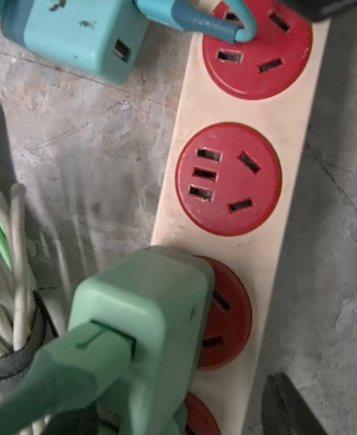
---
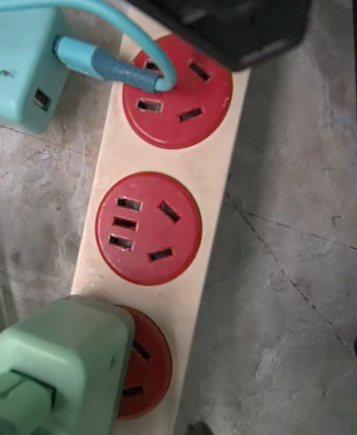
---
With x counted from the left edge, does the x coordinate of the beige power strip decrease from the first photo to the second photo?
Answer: yes
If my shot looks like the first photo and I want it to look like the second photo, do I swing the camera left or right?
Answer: right
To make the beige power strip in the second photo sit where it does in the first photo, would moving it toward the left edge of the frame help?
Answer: no
